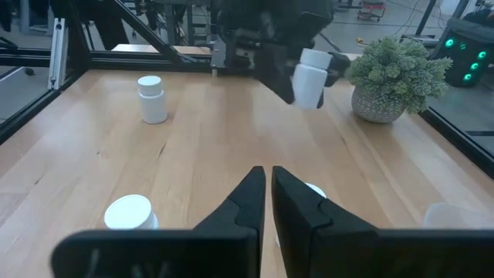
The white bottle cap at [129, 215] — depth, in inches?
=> 7.8
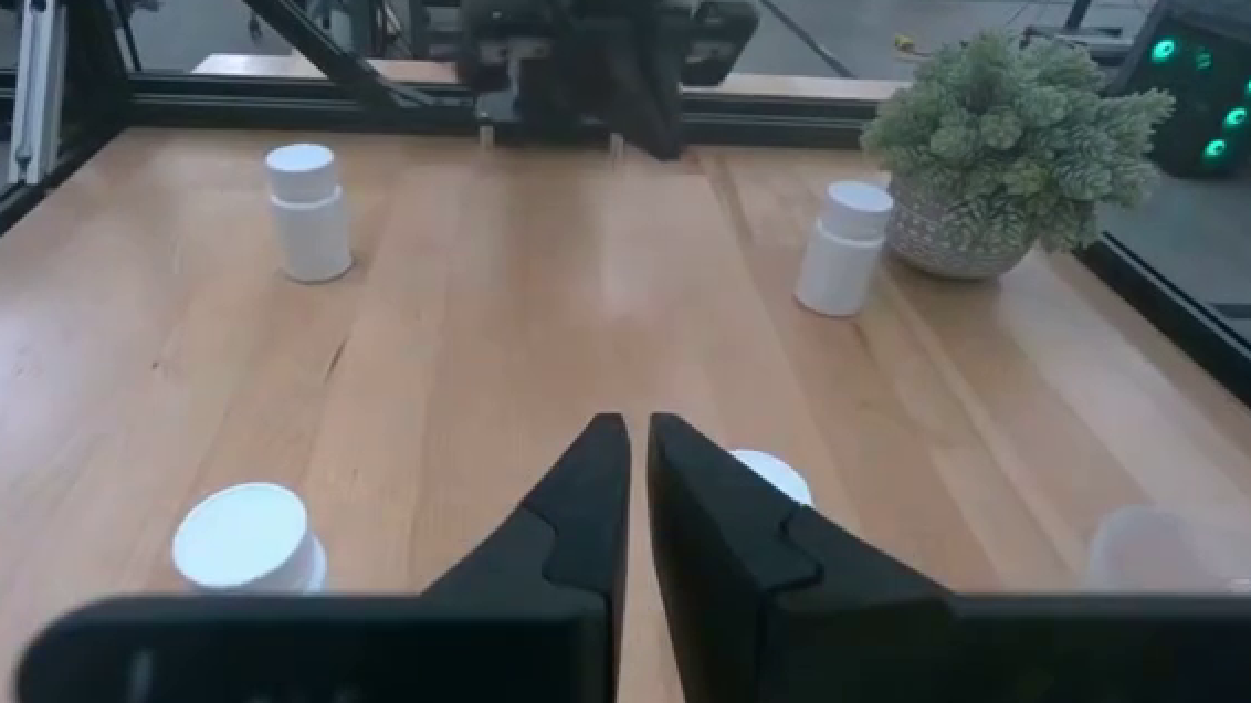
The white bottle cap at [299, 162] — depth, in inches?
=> 15.1
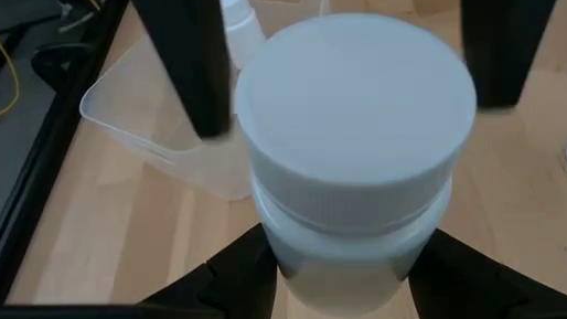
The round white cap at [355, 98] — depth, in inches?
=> 2.3
